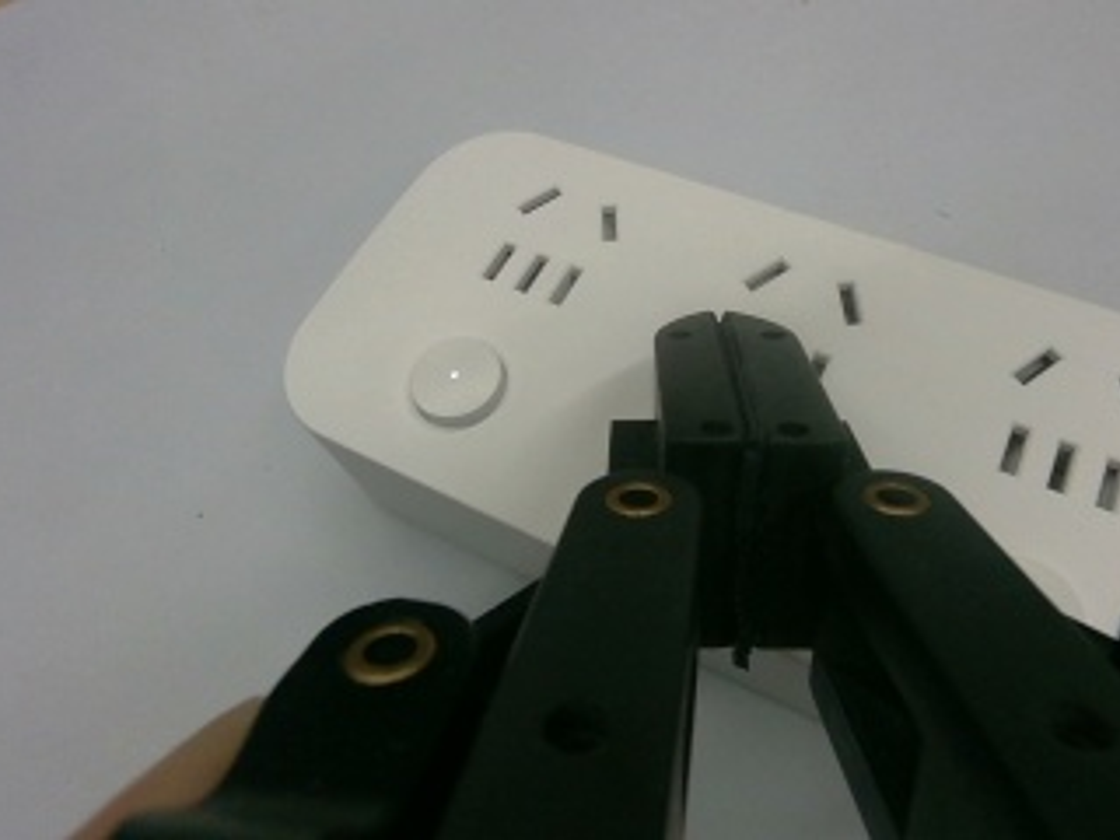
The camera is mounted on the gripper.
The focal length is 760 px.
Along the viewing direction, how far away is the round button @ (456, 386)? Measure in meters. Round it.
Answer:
0.12 meters
